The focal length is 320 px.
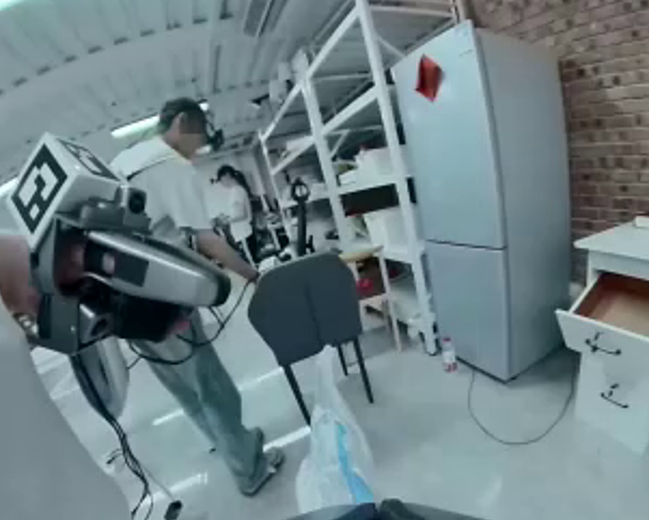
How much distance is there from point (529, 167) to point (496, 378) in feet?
3.628

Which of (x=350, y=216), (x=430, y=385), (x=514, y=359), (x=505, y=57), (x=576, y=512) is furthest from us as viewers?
(x=350, y=216)

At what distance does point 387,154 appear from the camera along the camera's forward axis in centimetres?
207.2

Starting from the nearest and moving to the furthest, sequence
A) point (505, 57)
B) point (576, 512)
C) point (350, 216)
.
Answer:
point (576, 512) → point (505, 57) → point (350, 216)

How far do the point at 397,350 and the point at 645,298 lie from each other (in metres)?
1.568

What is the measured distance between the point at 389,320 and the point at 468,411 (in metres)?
1.150

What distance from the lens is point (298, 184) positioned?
316.3cm

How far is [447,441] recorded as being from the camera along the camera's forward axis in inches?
48.45

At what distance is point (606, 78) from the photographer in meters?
1.159

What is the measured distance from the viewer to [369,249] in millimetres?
2010

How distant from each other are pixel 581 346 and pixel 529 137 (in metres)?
0.960

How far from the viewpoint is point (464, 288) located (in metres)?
1.594

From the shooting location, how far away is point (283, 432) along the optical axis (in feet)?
5.338

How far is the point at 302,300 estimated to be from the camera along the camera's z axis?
4.621ft

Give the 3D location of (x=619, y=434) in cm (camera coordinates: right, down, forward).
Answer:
(116.6, 63.8, 84.1)

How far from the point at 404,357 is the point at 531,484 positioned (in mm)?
1230

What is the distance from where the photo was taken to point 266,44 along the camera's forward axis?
4.202 metres

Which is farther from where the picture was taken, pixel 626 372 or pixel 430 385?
pixel 430 385

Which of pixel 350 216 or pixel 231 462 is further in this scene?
pixel 350 216

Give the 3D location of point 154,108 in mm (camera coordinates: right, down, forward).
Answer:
(-2983, -2713, 5507)

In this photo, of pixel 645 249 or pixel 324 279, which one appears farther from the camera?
pixel 324 279

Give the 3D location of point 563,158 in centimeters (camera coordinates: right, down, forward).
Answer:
(116.9, -57.1, 139.9)

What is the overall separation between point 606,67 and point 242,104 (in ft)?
19.215
